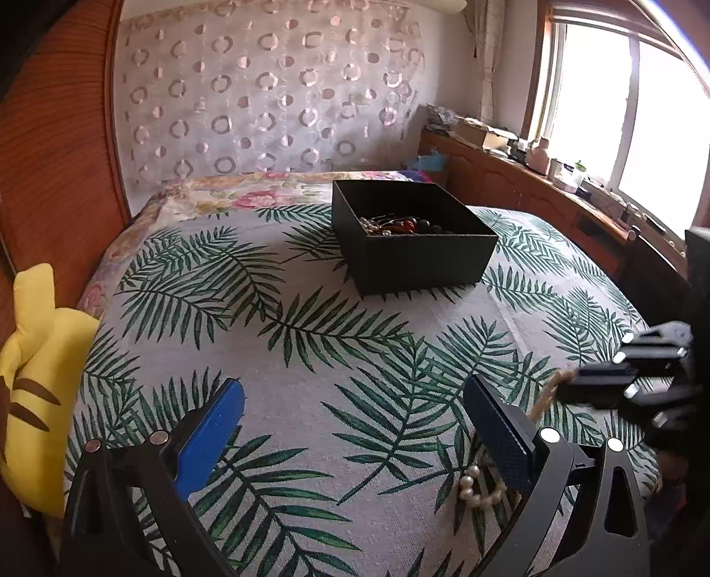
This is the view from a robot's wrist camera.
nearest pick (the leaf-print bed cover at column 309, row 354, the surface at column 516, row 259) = leaf-print bed cover at column 309, row 354
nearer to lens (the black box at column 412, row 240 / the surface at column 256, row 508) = surface at column 256, row 508
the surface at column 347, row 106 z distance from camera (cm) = 164.7
